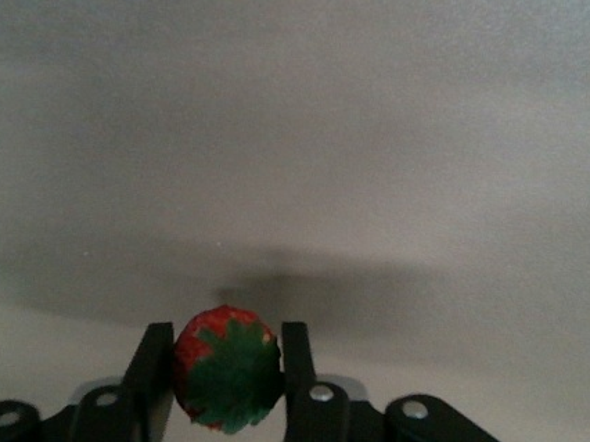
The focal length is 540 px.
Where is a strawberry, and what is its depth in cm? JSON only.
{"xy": [226, 354], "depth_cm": 14.1}
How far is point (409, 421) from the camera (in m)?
0.105
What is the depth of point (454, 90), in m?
0.138
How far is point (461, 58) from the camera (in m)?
0.135
